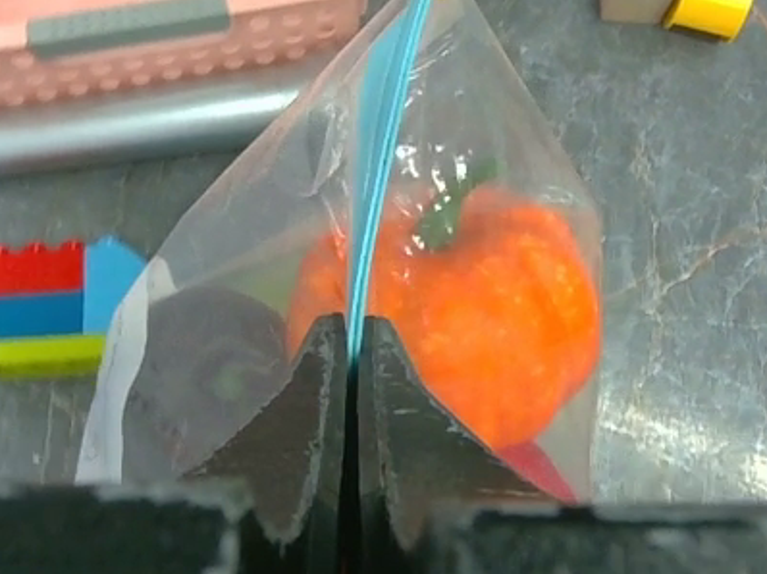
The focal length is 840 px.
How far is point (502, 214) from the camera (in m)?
0.20
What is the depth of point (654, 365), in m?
0.37
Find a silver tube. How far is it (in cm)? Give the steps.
Position in the image: (201, 116)
Opposite edges: (118, 94), (129, 160)
Span in the image = sqrt((129 - 118)**2 + (160 - 94)**2) = 67 px
Physical span ~ 3.0 cm
Distance = focal length * physical span / span in the image = 840 * 3.0 / 67 = 37.6 cm
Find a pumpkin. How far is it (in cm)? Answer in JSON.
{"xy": [486, 299], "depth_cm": 18.8}
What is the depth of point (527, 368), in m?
0.19
